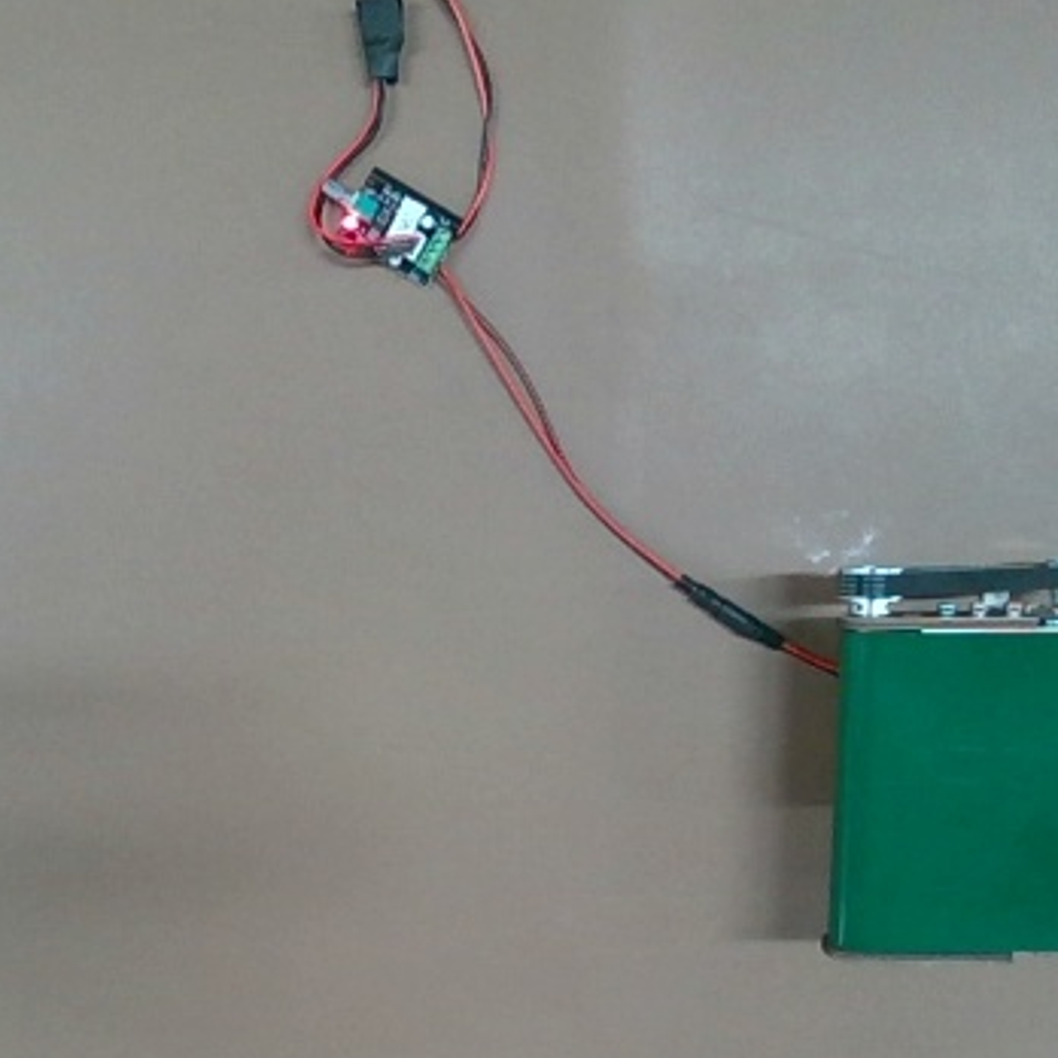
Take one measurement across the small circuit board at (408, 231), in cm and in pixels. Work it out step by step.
Actual size ≈ 5.0 cm
Edges: (353, 198), (444, 254)
Size in the image = √((444 − 353)² + (254 − 198)²) = 107 px
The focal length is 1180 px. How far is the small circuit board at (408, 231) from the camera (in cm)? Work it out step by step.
Depth = focal length × actual size / size in the image = 1180 × 5.0 / 107 = 55.1 cm
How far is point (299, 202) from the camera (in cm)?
56.1
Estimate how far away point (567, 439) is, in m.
0.572
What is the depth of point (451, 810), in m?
0.607
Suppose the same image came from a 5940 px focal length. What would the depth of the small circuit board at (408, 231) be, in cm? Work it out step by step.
Depth = focal length × actual size / size in the image = 5940 × 5.0 / 107 = 277.6 cm
